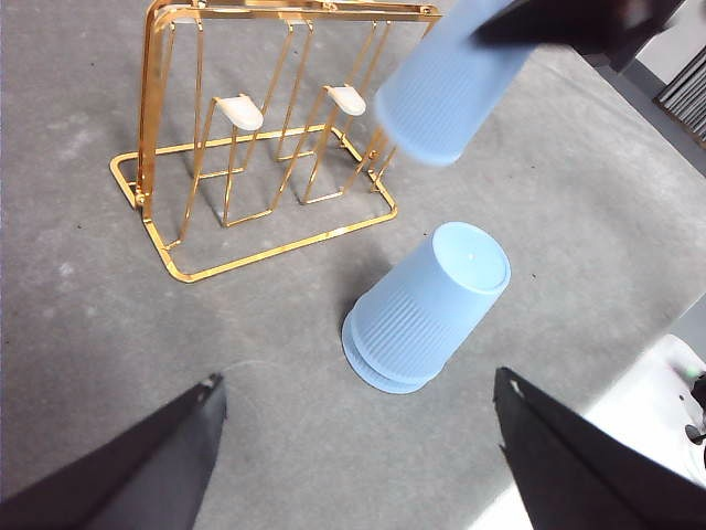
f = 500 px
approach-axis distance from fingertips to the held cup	194 mm.
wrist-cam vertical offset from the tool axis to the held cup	62 mm up.
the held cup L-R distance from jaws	47 mm to the right.
